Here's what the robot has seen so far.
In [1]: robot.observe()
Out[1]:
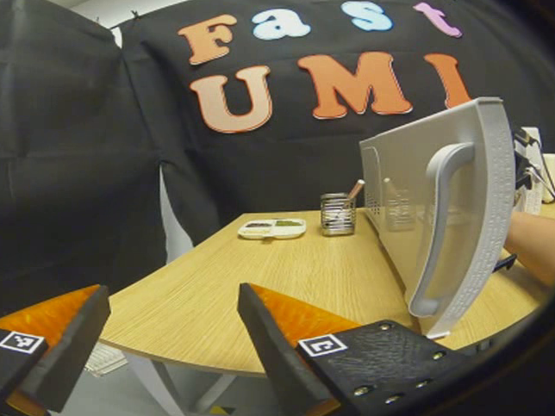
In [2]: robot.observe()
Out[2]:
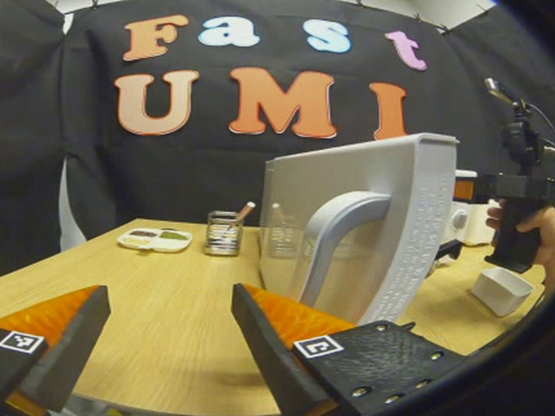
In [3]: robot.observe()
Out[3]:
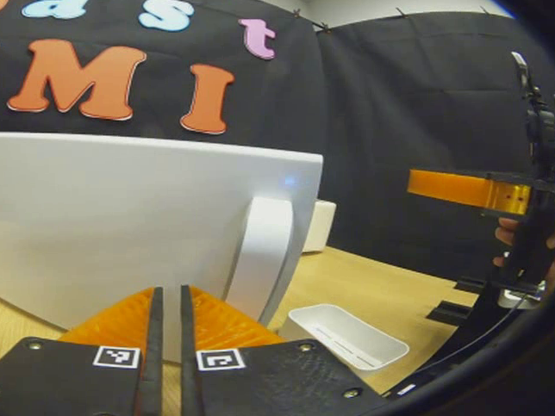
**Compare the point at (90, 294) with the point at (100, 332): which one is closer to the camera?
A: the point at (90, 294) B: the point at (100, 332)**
B: the point at (100, 332)

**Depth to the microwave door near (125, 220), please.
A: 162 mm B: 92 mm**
A: 162 mm

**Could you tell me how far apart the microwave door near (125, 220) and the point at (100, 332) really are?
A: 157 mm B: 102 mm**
B: 102 mm

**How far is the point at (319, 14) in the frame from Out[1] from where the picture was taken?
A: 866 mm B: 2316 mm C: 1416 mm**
A: 866 mm

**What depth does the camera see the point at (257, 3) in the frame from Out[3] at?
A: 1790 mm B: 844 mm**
B: 844 mm

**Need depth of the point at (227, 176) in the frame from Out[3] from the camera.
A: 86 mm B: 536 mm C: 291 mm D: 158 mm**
D: 158 mm

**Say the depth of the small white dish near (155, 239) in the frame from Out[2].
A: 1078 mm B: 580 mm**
B: 580 mm

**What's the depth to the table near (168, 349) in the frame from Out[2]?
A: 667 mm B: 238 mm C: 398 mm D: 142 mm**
B: 238 mm

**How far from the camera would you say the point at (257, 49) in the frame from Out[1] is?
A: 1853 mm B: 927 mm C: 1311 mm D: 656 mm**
B: 927 mm

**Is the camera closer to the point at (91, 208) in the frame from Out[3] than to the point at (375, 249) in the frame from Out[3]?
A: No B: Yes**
B: Yes

